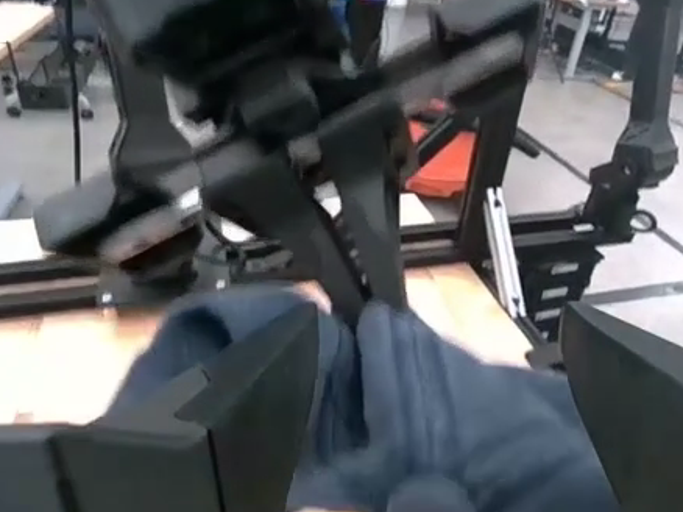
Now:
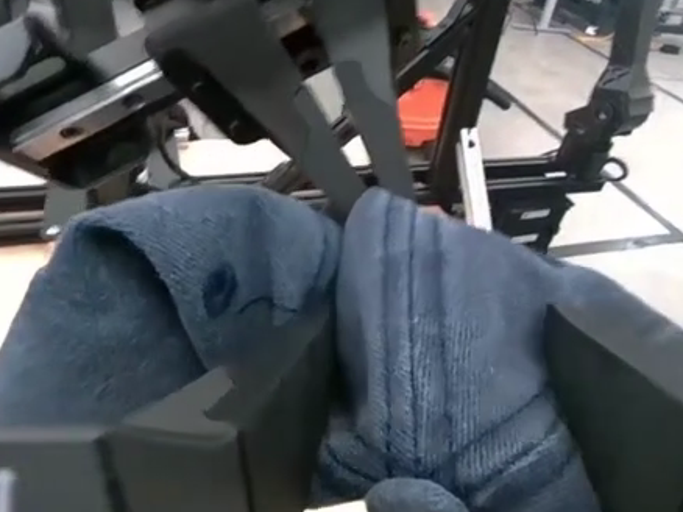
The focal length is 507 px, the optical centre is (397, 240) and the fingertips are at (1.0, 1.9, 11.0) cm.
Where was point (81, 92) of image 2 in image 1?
[146, 208]
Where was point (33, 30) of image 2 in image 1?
[119, 182]
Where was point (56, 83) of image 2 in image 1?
[132, 209]
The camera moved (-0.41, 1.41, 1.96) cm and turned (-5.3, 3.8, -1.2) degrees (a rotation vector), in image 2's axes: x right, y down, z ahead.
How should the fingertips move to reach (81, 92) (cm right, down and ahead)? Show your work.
In image 1: (146, 208)
Lens distortion: small
Without the rotation = (146, 208) rotated by (5.3, -3.8, 1.2) degrees = (101, 153)
Shift in y = 153 - 92 = 61 px
Pixels from centre = 153 - 240 = -87 px
Depth = (focal length · move down - pixels from centre · move ahead) / shift = (507 · 1.41 - (-87) · 1.96) / 61 = (714.87 - (-170.52)) / 61 = 885.39 / 61 = 14.5 cm
Right of the camera = (x - centre x) · depth / focal length = (81 - 397) · 14.5 / 507 = -9.0 cm
Down from the camera = (y - centre y) · depth / focal length = (92 - 240) · 14.5 / 507 = -4.2 cm
Offset = (right, down, depth) - fingertips = (-9.0, -4.2, 14.5) - (1.0, 1.9, 11.0) = (-10.0, -6.1, 3.5) cm
Is that point where the fingertips would close? no
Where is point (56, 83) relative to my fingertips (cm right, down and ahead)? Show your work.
In image 1: (132, 209)
Lens distortion: small
Without the rotation = (132, 209) rotated by (5.3, -3.8, 1.2) degrees = (86, 153)
Shift in y = 153 - 83 = 70 px
Pixels from centre = 153 - 240 = -87 px
Depth = (focal length · move down - pixels from centre · move ahead) / shift = (507 · 1.41 - (-87) · 1.96) / 70 = (714.87 - (-170.52)) / 70 = 885.39 / 70 = 12.6 cm
Right of the camera ≈ -8.6 cm
Down from the camera ≈ -4.0 cm
Offset = (right, down, depth) - fingertips = (-8.6, -4.0, 12.6) - (1.0, 1.9, 11.0) = (-9.6, -5.9, 1.6) cm
Is that point where the fingertips would close? no
